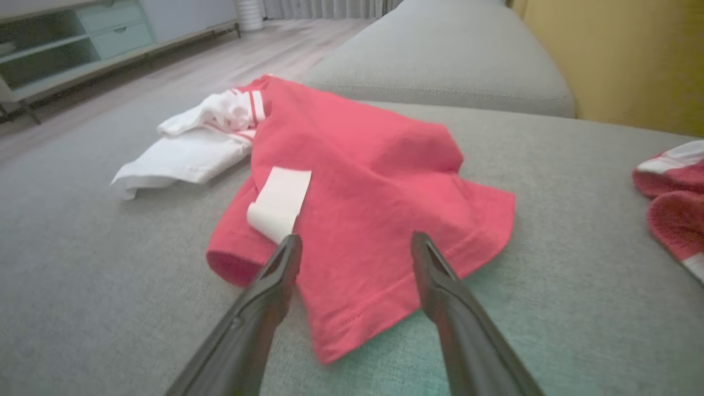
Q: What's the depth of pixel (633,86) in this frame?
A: 38.0 cm.
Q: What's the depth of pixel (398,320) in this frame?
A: 13.6 cm.
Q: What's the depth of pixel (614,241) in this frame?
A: 16.4 cm.
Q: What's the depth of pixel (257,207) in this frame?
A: 14.8 cm.
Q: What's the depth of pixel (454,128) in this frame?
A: 28.3 cm.
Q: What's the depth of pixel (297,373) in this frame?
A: 13.0 cm.
